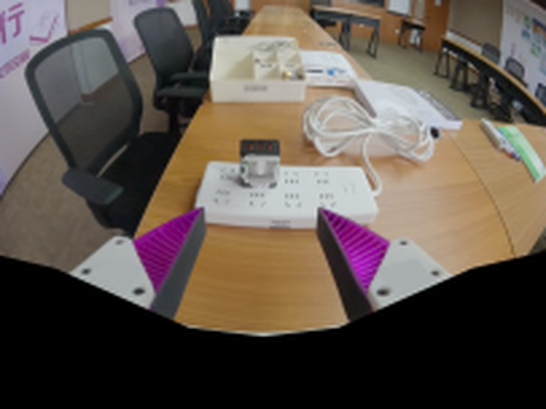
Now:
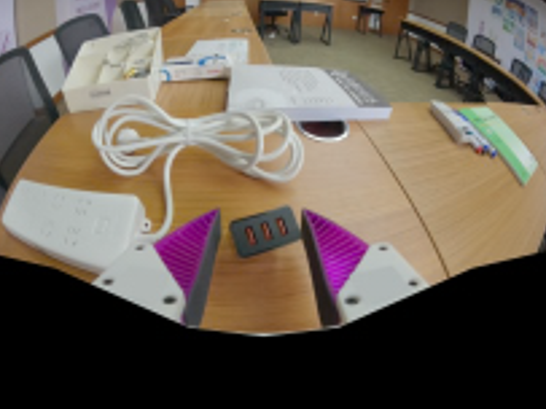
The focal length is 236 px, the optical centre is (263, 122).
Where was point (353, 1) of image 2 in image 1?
[397, 15]
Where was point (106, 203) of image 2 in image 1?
[341, 172]
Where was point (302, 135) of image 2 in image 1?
hidden
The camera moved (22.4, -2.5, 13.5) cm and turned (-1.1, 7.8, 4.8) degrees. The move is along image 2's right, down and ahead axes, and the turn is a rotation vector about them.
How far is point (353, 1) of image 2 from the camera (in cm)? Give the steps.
In image 1: (397, 15)
Lens distortion: too large to triangulate
Depth ≈ 516.8 cm
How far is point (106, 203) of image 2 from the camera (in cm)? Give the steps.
In image 1: (341, 172)
Lens distortion: too large to triangulate
Depth ≈ 18.3 cm
